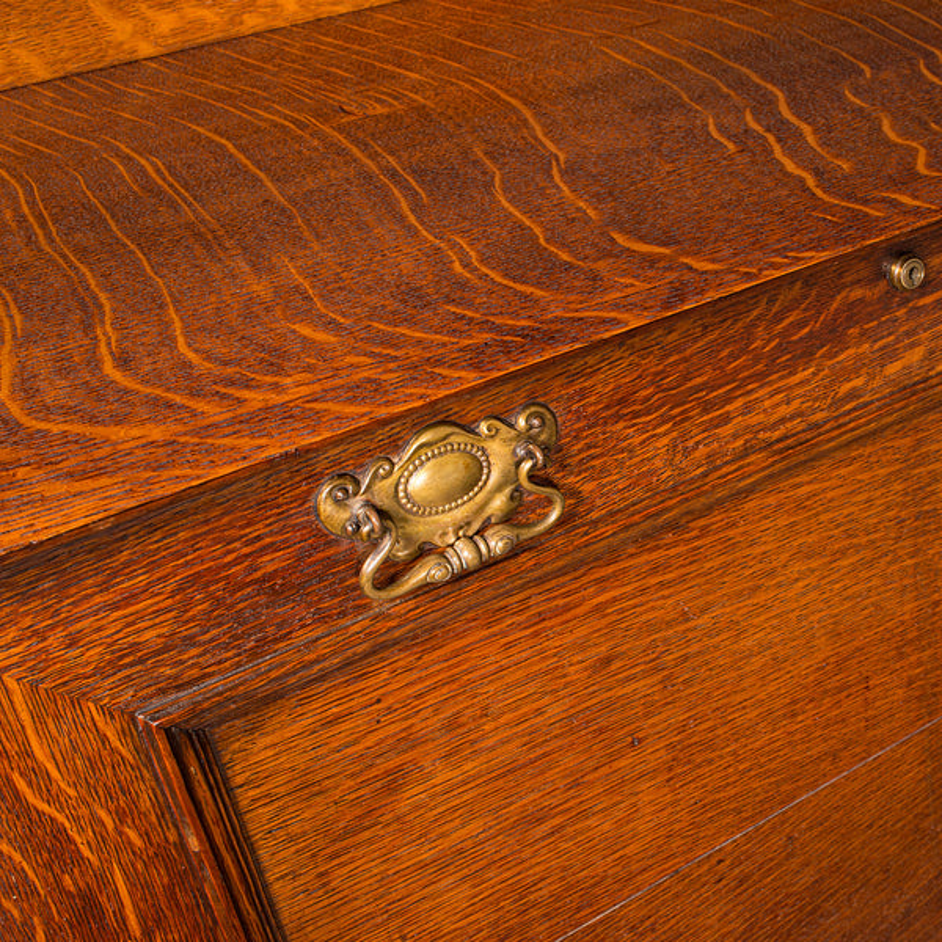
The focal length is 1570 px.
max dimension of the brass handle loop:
95 mm
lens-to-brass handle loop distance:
613 mm
